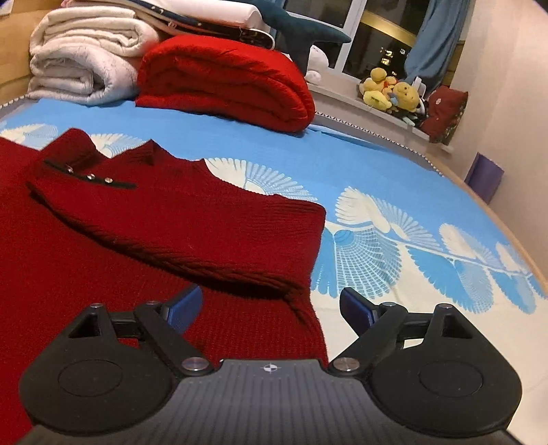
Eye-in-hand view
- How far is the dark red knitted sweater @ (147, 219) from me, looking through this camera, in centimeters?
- roughly 26.2 cm
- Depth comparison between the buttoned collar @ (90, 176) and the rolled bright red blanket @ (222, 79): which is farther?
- the rolled bright red blanket
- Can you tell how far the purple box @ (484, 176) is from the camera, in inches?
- roughly 39.5 in
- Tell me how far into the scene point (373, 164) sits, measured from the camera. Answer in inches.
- roughly 30.9 in
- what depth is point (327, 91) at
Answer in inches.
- roughly 44.7 in
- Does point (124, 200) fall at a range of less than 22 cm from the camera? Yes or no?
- no
